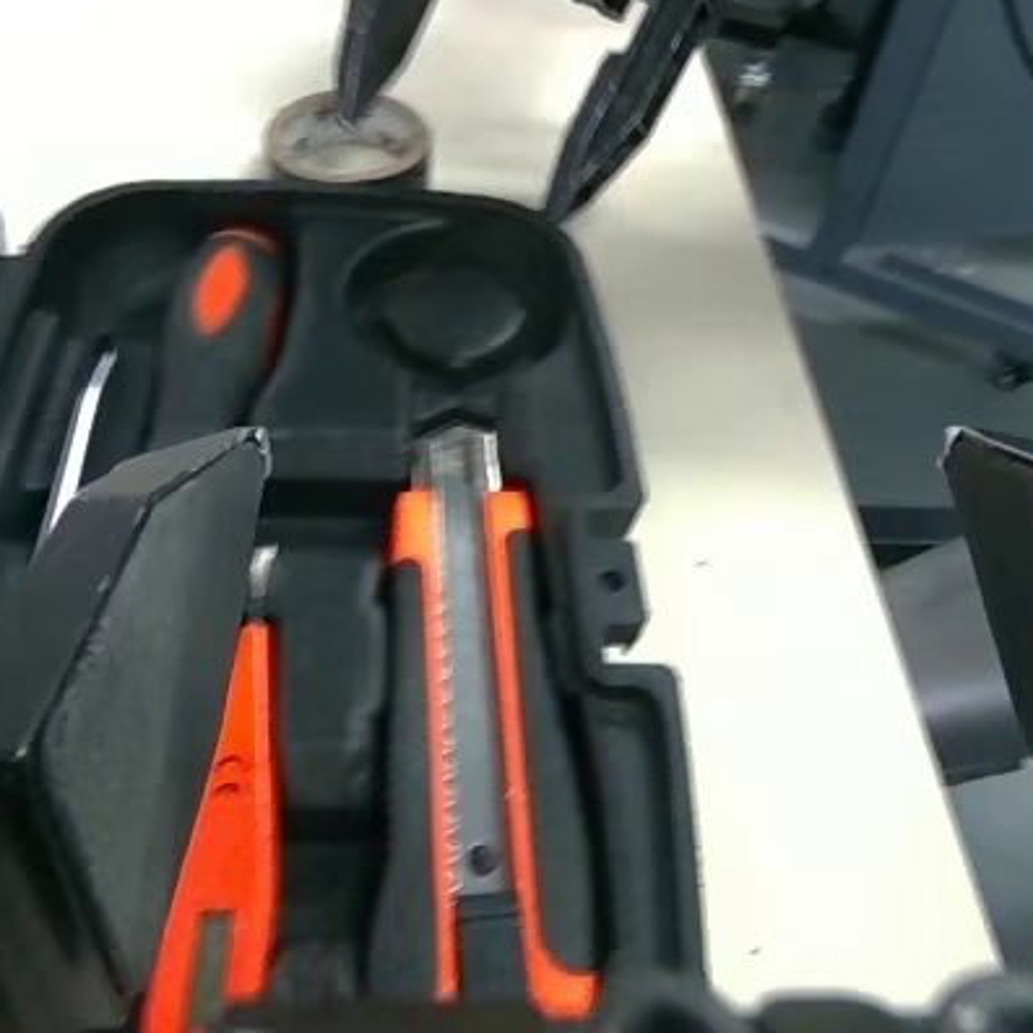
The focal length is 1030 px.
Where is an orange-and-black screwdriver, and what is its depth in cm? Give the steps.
Position in the image: (227, 303)
Endpoints: (165, 334), (273, 350)
Apparent span = √((273 - 165)² + (350 - 334)²) = 109 px
True span ≈ 2.5 cm
Distance from the camera = focal length · true span / apparent span = 1030 · 2.5 / 109 = 23.6 cm
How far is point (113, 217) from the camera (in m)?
0.265
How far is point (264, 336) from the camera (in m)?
0.246
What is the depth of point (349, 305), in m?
0.256
